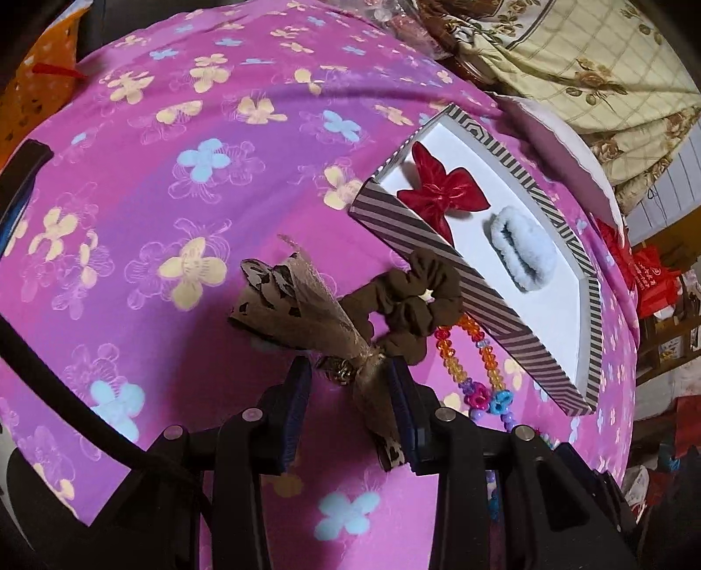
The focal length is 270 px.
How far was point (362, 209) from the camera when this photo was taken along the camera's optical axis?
0.548ft

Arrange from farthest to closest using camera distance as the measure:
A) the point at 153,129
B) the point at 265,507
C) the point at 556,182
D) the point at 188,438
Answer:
the point at 556,182 → the point at 153,129 → the point at 265,507 → the point at 188,438

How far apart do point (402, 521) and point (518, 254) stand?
0.778 feet

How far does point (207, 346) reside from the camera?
119 mm

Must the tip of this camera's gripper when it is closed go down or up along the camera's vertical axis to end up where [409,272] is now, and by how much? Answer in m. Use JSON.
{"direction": "up", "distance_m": 0.047}

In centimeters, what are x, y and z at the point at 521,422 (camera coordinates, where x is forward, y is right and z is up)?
(18.2, 14.9, -11.1)

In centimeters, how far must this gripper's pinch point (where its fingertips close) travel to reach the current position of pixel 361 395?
1.6

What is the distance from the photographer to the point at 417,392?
0.090 metres

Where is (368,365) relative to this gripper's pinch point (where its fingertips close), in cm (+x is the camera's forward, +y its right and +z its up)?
(-0.8, 0.8, 0.2)

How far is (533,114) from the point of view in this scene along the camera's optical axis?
30.1cm

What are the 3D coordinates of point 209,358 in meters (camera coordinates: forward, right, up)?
(0.118, -0.070, -0.032)

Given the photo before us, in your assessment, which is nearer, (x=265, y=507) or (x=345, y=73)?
(x=265, y=507)

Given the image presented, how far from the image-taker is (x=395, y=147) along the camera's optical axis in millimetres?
226

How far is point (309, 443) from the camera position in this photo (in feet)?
0.405

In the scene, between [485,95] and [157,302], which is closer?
[157,302]

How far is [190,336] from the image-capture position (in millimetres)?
117

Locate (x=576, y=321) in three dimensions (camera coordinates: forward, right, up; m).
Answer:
(0.273, 0.310, -0.037)

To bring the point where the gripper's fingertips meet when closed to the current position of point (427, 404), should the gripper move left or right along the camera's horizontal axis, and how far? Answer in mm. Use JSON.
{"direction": "right", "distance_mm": 26}

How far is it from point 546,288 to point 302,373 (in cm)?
29.4

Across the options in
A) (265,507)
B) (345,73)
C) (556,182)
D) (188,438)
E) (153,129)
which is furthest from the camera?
(556,182)

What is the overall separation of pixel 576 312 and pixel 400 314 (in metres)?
0.323

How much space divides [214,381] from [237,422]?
56 mm

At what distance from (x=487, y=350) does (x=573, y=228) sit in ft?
1.404

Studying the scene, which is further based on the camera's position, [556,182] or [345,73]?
[556,182]

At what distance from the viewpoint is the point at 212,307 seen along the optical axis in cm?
12.6

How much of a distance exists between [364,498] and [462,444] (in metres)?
0.099

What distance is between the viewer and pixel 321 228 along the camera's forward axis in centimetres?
16.6
